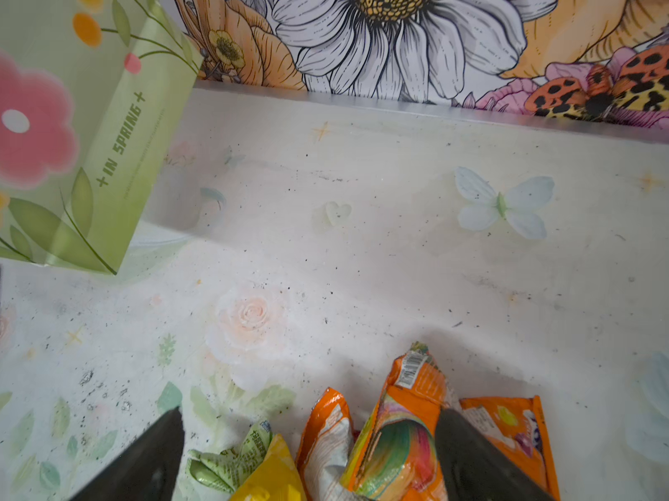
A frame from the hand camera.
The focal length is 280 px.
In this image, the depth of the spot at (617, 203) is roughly 33 centimetres.
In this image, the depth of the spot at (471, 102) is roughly 43 centimetres.
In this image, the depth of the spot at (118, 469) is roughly 6 centimetres.
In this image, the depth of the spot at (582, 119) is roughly 40 centimetres.
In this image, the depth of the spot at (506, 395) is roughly 27 centimetres.
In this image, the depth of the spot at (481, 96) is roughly 42 centimetres.
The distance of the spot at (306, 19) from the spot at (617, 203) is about 43 centimetres.
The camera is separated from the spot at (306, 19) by 40 centimetres.
